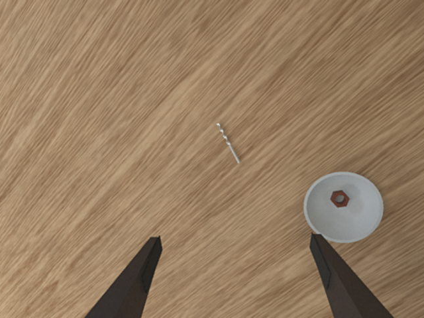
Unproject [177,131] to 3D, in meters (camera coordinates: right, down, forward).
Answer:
(-0.042, -0.034, 0.293)

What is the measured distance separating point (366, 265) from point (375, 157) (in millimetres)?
124

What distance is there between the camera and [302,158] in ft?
0.818

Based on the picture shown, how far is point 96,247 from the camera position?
0.363m

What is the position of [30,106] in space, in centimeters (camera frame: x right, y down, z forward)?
(-25.7, -7.4, 36.1)

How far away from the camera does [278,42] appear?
0.787 ft

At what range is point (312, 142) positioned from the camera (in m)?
0.243

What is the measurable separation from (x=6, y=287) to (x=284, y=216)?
0.496 metres

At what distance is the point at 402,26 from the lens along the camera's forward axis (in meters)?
0.202

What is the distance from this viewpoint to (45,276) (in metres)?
0.405

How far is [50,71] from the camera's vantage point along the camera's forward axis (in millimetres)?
340

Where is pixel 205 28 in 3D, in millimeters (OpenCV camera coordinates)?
(-6, -147, 263)

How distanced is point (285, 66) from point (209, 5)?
0.108m

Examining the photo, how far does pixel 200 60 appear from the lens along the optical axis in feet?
0.887

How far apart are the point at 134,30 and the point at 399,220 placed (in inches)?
14.72

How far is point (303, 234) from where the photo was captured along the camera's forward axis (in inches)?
10.28

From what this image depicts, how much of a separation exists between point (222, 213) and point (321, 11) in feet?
0.812
